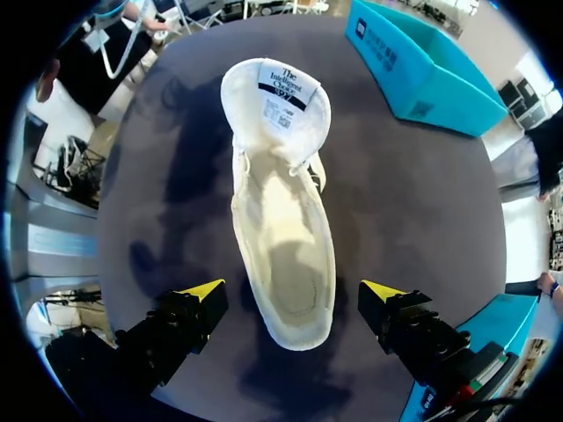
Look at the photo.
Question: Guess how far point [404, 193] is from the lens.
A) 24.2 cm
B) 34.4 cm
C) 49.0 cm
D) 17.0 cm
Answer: A

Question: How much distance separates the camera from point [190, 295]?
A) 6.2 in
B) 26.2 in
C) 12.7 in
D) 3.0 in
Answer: D

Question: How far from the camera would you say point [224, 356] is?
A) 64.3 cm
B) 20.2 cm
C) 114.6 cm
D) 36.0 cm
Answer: B

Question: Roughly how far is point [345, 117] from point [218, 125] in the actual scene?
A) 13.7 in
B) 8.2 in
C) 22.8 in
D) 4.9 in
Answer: B

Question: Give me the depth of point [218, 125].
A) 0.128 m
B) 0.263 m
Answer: B

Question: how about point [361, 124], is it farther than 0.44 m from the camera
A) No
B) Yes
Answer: A

